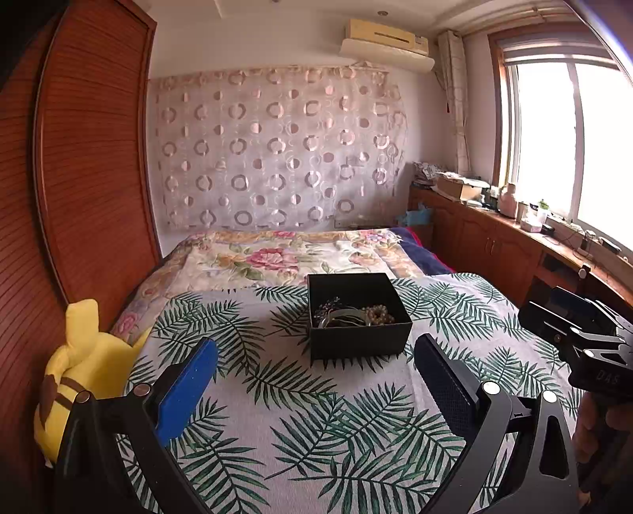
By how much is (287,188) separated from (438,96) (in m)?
1.830

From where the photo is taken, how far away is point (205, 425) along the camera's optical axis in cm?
20.2

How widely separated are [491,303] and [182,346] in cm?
56.0

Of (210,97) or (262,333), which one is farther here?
(210,97)

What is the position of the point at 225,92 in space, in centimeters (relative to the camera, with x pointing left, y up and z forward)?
(76.2, 149.3, 154.6)

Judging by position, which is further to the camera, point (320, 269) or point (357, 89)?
point (357, 89)

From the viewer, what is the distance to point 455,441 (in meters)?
0.179

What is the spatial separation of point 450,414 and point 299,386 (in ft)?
0.727

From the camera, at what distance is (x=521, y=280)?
103.9cm

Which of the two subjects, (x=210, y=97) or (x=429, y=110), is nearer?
(x=210, y=97)

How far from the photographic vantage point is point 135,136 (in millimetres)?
815

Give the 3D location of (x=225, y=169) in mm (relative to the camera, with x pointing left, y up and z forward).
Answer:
(777, 862, 1865)

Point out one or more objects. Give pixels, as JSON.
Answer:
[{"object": "beaded bracelet", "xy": [380, 314]}, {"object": "pale bangle", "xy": [346, 316]}, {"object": "yellow plush toy", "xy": [79, 376]}]

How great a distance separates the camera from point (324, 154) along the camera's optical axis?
1.949 meters

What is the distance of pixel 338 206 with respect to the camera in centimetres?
219.1

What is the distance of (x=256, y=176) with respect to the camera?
1.946 m

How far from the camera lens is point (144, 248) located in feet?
3.383

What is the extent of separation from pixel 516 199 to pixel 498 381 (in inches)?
63.54
